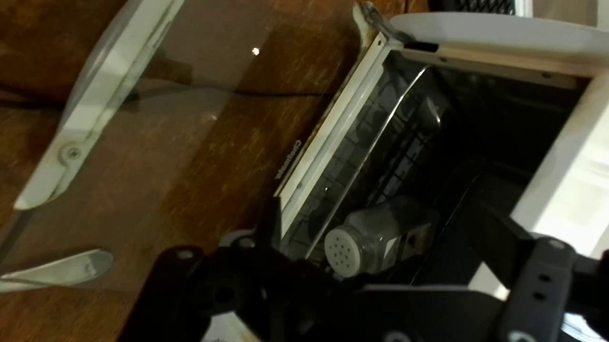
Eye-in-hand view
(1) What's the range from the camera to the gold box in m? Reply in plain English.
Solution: No gold box in view, so I can't say.
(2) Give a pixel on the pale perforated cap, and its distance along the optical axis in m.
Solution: [342, 251], 0.28 metres
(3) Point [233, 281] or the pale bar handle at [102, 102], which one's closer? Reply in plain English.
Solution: When the pale bar handle at [102, 102] and point [233, 281] are compared by distance to the camera, the closer is point [233, 281].
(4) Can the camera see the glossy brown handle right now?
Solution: nope
